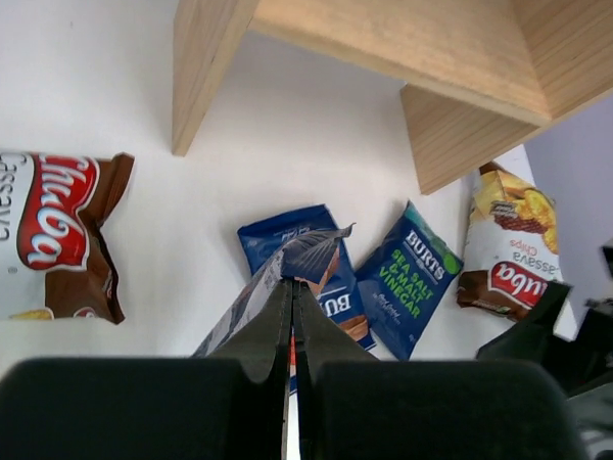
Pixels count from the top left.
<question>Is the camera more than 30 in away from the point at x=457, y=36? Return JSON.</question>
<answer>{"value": false}</answer>
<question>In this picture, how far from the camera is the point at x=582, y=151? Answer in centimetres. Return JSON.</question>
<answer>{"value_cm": 82.1}</answer>
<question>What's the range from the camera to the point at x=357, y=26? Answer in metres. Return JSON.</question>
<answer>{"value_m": 0.343}</answer>
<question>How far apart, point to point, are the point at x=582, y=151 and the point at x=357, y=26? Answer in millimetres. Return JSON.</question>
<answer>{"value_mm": 710}</answer>
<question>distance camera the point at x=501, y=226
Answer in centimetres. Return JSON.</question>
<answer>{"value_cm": 60.4}</answer>
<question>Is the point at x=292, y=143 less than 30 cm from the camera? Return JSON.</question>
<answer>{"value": false}</answer>
